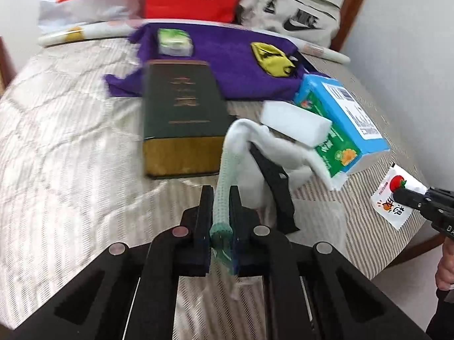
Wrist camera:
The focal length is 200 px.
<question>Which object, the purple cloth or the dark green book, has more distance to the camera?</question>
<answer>the purple cloth</answer>
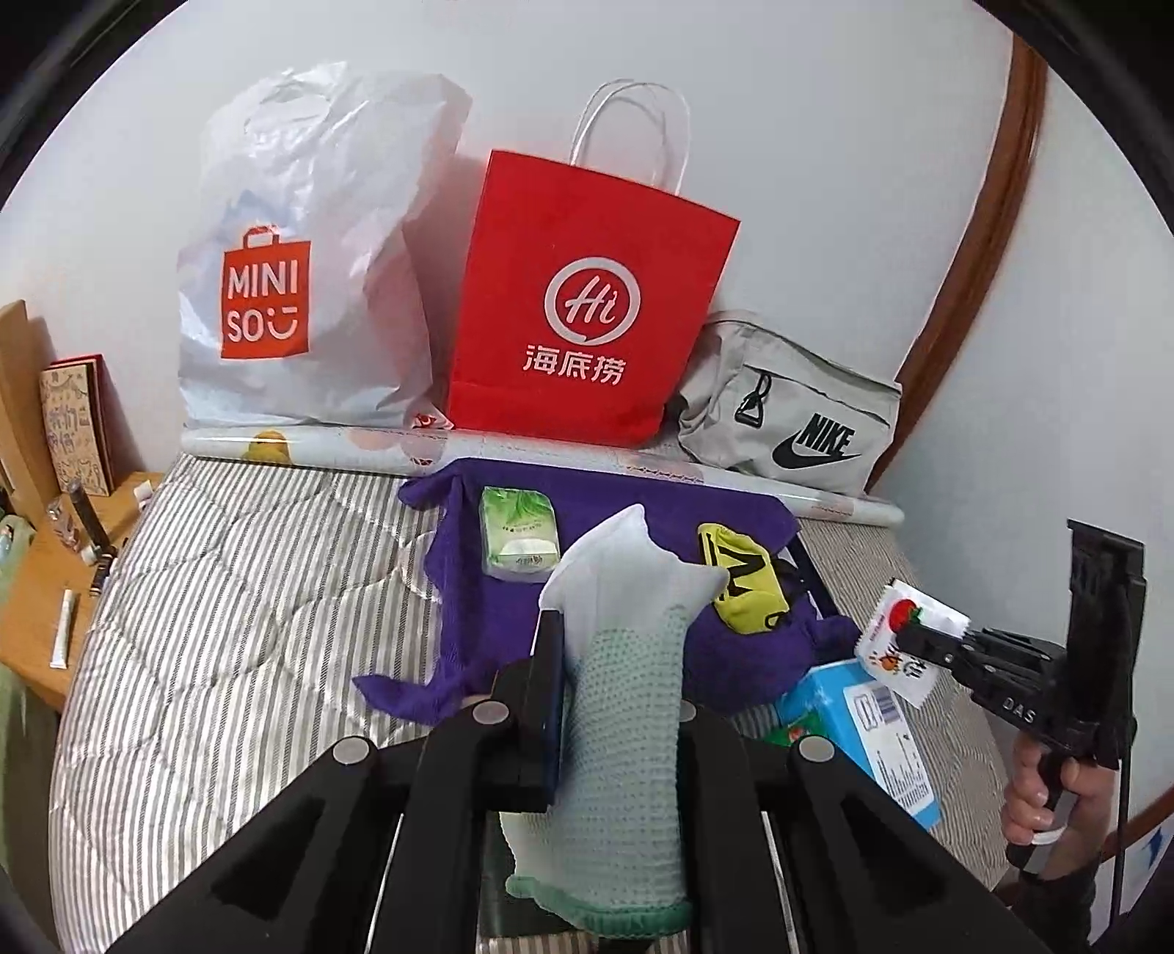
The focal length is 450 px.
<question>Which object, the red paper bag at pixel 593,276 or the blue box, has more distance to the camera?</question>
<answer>the red paper bag</answer>
